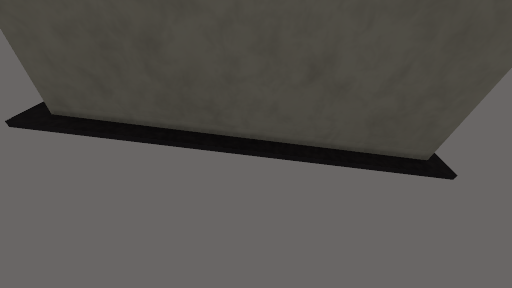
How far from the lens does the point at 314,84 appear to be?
51.06 inches

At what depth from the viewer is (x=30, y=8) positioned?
109.9cm

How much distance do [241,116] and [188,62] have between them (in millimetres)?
498

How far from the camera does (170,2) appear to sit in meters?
1.054

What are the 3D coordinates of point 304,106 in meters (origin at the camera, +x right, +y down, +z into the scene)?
(0.344, -0.266, 1.398)

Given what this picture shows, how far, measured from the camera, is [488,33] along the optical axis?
1079mm

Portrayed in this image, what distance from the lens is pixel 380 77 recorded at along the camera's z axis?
49.24 inches

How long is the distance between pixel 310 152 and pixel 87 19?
164.3cm

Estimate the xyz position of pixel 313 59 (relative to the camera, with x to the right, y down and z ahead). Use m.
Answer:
(0.350, -0.514, 1.201)

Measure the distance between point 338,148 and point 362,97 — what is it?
0.453 metres

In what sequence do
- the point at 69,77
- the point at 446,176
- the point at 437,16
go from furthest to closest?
the point at 446,176, the point at 69,77, the point at 437,16

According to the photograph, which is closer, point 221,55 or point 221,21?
point 221,21

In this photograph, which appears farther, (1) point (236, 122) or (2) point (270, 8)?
(1) point (236, 122)

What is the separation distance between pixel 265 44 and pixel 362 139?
1.034m

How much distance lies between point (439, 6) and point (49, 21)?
7.003ft

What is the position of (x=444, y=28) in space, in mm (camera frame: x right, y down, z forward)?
(1025, -628, 1074)

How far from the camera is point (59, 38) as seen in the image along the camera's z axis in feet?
3.900

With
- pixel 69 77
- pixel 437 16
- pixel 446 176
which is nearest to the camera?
pixel 437 16

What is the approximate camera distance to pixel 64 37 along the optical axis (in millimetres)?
1184

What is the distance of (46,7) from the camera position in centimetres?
109.2

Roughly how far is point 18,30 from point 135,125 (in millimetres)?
798

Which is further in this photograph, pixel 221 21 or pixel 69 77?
pixel 69 77

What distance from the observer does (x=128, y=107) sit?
146.5 cm
